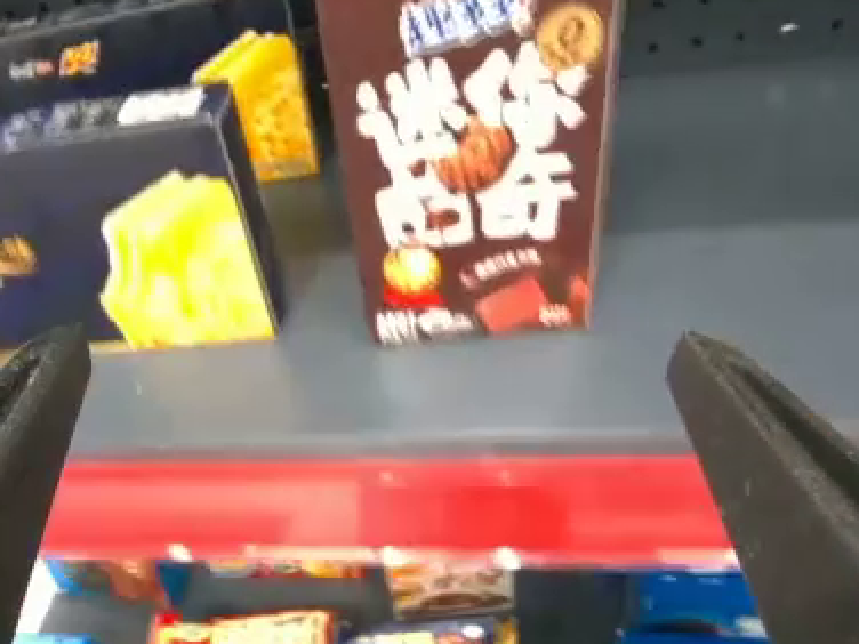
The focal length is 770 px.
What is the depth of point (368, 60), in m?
0.237
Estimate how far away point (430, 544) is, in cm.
29.0
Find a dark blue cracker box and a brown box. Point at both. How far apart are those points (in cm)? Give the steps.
Dark blue cracker box: at (83, 227), depth ~ 30.2 cm
Brown box: at (469, 161), depth ~ 25.9 cm
Difference across the image ~ 14.4 cm
Depth difference = 30.2 - 25.9 = 4.3 cm
Straight-line distance = sqrt(difference across the image**2 + depth difference**2) = sqrt(14.4**2 + 4.3**2) = 15.0 cm
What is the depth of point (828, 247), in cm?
32.4
